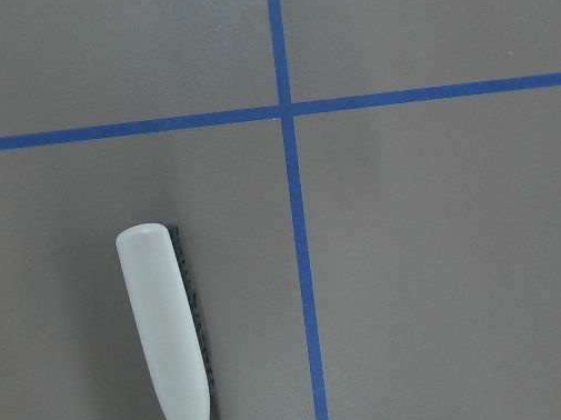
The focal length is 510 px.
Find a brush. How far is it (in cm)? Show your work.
Pixel: (161, 299)
Edge pixels: (152, 380), (206, 366)
Size in pixels = √((206 - 152)² + (380 - 366)²) = 56 px
Physical size ≈ 3.8 cm
Distance = focal length × physical size / size in pixels = 510 × 3.8 / 56 = 34.6 cm
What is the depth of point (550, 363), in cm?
41.8
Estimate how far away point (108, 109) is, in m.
0.409
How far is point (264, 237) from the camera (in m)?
0.413
